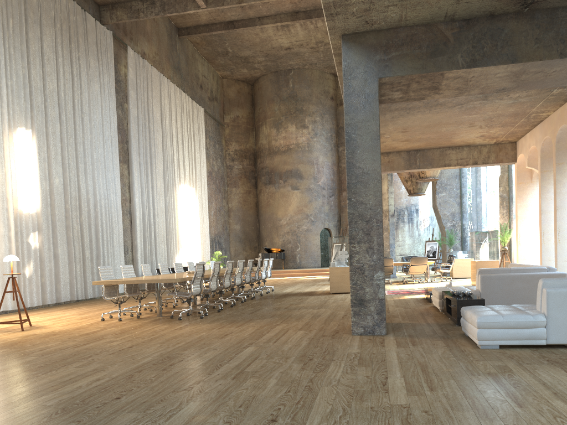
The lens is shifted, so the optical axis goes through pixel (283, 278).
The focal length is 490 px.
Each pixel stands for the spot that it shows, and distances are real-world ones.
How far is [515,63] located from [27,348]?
7.08 m

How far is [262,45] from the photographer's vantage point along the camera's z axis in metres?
24.1

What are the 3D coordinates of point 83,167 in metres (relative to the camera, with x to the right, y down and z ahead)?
(-5.87, -3.26, 14.31)

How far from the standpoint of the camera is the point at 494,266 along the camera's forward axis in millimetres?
13211

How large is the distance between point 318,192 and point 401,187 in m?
4.61

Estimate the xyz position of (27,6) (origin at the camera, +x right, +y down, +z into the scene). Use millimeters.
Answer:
(-6354, -6765, 12100)

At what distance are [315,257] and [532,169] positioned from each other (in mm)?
16355

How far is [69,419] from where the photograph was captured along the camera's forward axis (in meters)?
3.37

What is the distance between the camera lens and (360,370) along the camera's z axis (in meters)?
4.43

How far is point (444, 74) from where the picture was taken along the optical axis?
6110mm

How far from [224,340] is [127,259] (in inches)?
457

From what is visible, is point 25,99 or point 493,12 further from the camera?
point 25,99

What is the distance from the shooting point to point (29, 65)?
1213 cm

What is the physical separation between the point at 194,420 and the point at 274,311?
6343mm

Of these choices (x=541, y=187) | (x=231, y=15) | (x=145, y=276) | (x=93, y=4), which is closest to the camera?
(x=145, y=276)

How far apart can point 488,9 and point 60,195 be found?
37.1ft

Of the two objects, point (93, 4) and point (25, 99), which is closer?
point (25, 99)

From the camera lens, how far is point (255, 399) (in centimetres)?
365

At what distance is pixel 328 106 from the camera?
1105 inches

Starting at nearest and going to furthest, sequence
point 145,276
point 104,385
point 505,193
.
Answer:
point 104,385, point 145,276, point 505,193

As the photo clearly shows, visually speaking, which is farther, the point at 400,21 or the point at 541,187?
the point at 541,187

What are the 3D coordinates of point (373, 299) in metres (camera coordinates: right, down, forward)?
(1.16, 0.28, 6.28)

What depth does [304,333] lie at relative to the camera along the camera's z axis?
21.8ft
